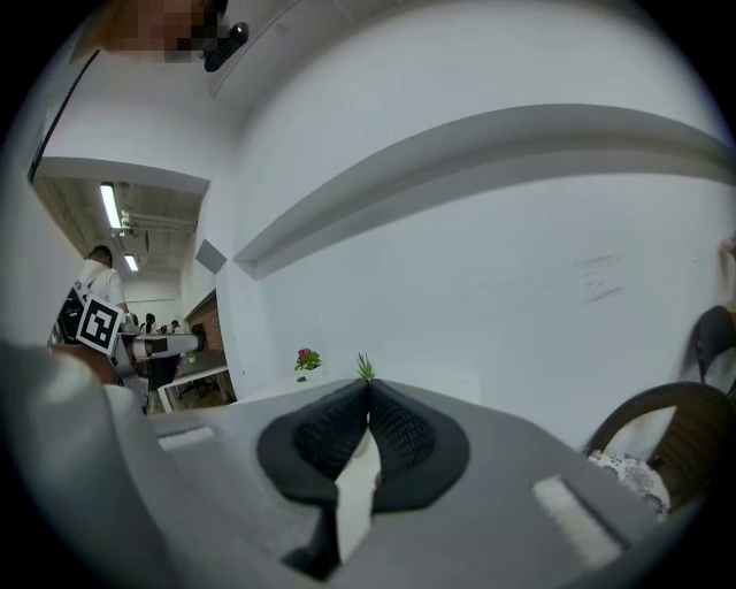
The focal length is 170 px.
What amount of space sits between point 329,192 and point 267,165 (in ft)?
1.80

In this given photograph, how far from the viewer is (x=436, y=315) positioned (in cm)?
53.4

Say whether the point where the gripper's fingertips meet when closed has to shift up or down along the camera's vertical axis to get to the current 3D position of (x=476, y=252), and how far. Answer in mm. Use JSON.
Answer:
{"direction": "up", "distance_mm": 176}

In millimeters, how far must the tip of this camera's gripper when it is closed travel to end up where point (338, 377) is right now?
717

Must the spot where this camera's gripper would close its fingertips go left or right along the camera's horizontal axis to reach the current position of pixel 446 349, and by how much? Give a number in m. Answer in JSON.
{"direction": "right", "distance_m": 0.259}

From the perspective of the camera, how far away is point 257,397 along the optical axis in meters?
0.59

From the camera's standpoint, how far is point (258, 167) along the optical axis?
80.7 centimetres

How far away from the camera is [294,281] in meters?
0.87

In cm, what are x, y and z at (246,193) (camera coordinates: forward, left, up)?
(86.9, 76.7, 62.6)

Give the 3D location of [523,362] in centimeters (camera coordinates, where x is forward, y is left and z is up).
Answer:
(39.9, -46.7, -21.0)

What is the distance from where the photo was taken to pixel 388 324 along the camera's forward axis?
2.029ft

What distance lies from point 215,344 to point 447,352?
2.97 meters

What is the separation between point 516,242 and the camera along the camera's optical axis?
1.330 feet

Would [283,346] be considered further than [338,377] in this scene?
Yes

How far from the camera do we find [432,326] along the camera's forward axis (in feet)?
1.77

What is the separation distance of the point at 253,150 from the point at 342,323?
1.35 meters

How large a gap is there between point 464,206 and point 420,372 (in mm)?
570

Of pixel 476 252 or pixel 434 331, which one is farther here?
pixel 434 331

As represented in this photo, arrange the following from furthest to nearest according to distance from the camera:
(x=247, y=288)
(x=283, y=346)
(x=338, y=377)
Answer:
(x=247, y=288) > (x=283, y=346) > (x=338, y=377)

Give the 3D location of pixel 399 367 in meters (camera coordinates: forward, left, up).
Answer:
(0.601, -0.113, -0.271)

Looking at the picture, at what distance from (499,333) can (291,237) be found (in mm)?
1009

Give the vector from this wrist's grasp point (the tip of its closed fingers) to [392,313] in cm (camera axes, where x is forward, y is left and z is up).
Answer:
(50.2, -9.2, -1.8)

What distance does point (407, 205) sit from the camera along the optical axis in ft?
1.86

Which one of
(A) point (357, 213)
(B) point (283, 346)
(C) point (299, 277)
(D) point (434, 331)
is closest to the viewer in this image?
(D) point (434, 331)

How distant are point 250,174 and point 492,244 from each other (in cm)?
136.9

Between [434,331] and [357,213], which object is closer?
[434,331]

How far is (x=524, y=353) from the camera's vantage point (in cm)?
39.8
